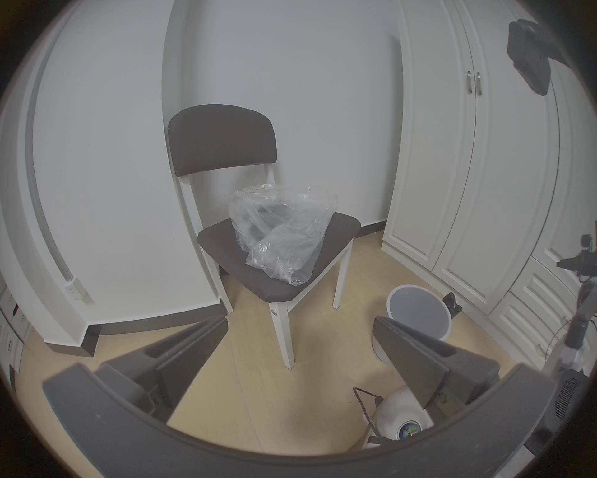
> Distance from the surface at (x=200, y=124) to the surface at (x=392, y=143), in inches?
roughly 46.3 inches
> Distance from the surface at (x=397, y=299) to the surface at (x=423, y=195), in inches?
roughly 22.6 inches
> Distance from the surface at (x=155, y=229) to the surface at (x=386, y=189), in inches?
roughly 54.7 inches
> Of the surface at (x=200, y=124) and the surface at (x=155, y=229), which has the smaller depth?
Going with the surface at (x=200, y=124).
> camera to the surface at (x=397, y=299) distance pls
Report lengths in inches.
The depth is 19.7 inches.
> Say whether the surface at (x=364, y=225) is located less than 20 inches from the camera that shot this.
No.
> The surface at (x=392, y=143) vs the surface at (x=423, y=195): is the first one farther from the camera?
Yes.
